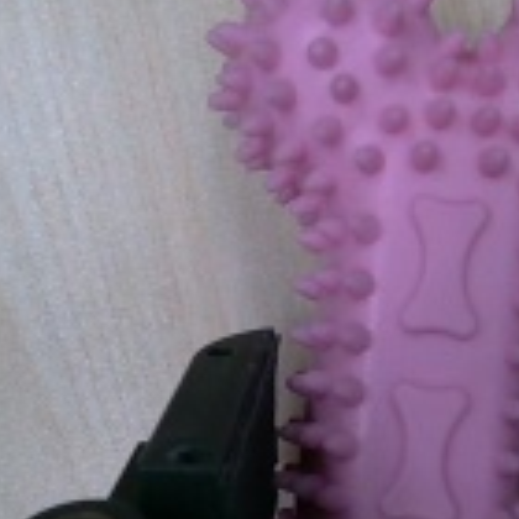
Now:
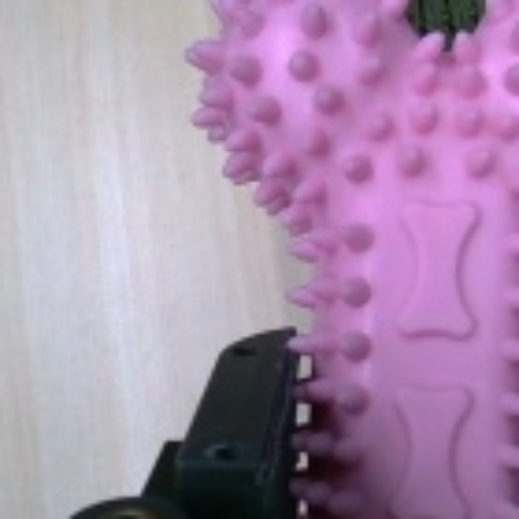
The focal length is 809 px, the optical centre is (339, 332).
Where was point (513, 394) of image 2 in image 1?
moved
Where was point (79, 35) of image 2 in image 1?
out of view
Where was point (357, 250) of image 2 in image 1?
moved
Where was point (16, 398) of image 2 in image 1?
[163, 229]
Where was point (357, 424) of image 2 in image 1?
moved
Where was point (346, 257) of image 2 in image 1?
moved
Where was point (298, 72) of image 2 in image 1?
moved
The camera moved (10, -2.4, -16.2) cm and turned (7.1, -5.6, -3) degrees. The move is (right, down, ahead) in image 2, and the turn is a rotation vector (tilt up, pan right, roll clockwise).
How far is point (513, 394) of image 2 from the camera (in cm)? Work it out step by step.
Same point in image 1: it moved, so can't triangulate
Estimated depth ≈ 7.8 cm
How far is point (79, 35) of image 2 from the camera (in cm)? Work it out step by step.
Same point in image 1: out of view, so can't triangulate
Estimated depth ≈ 30.1 cm
